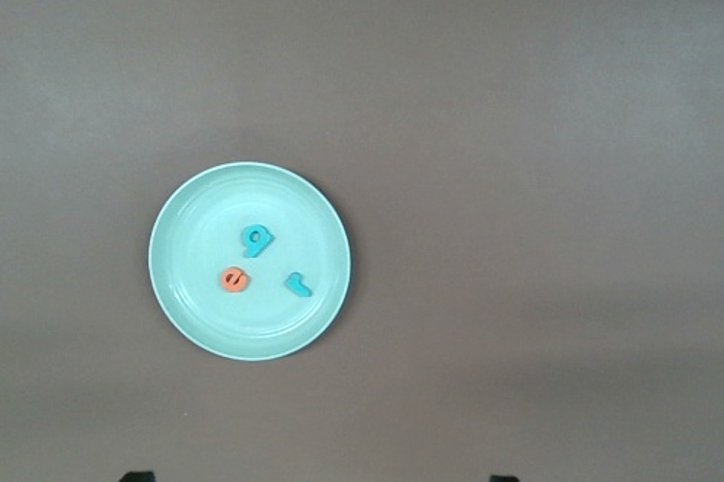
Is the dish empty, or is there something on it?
It isn't empty; it has a few small pieces on it.
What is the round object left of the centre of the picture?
A plate
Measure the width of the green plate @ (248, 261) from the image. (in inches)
Approx. 7.9 inches
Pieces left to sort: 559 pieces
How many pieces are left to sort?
There are 559 pieces left to sort.
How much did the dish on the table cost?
I can't tell the price of the dish from the photo.
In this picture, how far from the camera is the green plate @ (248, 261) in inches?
Approx. 22.6 inches
